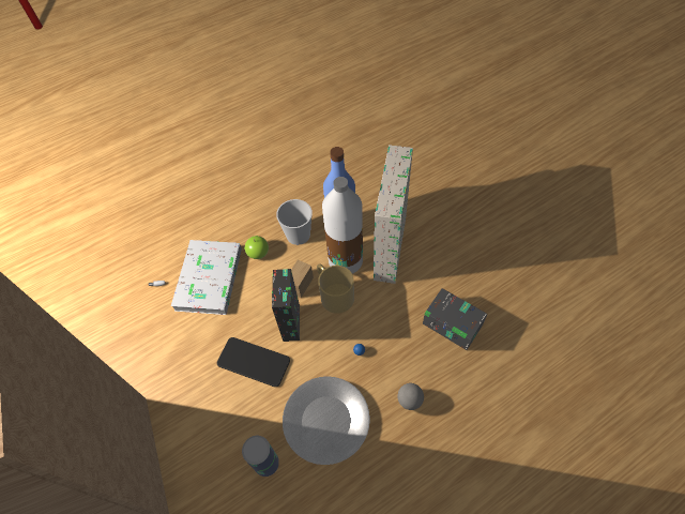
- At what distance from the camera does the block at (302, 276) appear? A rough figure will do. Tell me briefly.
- 130 cm or so.
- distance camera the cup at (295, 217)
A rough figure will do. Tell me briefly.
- 142 cm.
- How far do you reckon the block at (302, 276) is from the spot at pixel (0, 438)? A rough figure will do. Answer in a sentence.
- That's roughly 77 cm.
